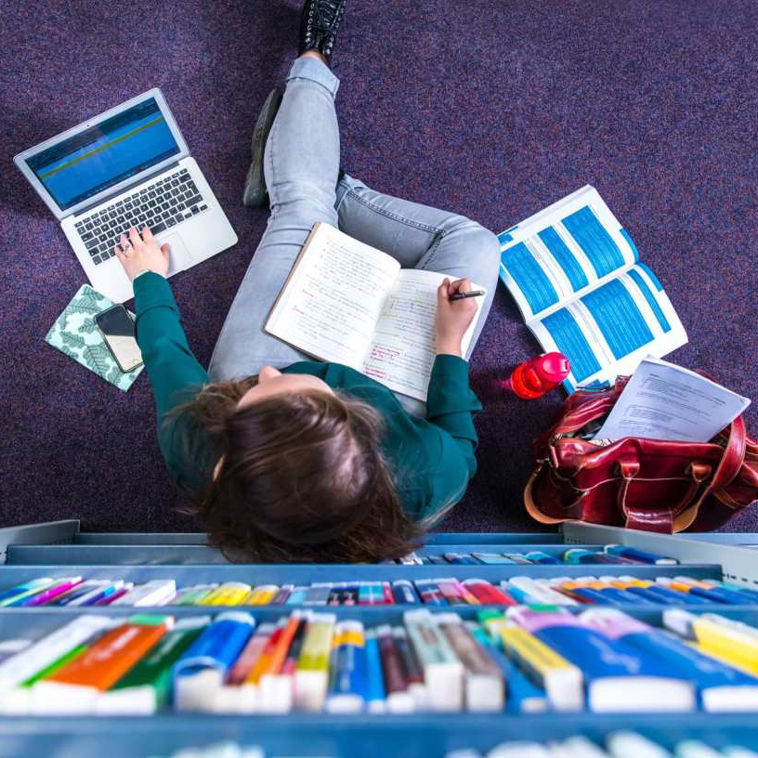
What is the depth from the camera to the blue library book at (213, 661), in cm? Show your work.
Opposite edges: (235, 610), (180, 711)
True size across the line of sight ≈ 9.6 cm
Size in pixels = sqrt((235 - 180)^2 + (711 - 610)^2) = 115 px
Focal length ≈ 660 px
Distance from the camera = focal length * true size / size in pixels = 660 * 9.6 / 115 = 55.1 cm
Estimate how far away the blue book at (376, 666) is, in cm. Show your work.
Opposite edges: (373, 630), (376, 712)
True size across the line of sight ≈ 7.1 cm
Size in pixels = sqrt((376 - 373)^2 + (712 - 630)^2) = 82 px
Distance from the camera = focal length * true size / size in pixels = 660 * 7.1 / 82 = 57.1 cm
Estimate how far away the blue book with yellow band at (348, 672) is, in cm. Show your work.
Opposite edges: (348, 620), (344, 713)
True size across the line of sight ≈ 8.1 cm
Size in pixels = sqrt((348 - 344)^2 + (713 - 620)^2) = 93 px
Distance from the camera = focal length * true size / size in pixels = 660 * 8.1 / 93 = 57.5 cm
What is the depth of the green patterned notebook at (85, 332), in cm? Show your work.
Opposite edges: (58, 316), (141, 371)
True size across the line of sight ≈ 23.9 cm
Size in pixels = sqrt((141 - 58)^2 + (371 - 316)^2) = 100 px
Distance from the camera = focal length * true size / size in pixels = 660 * 23.9 / 100 = 157.7 cm
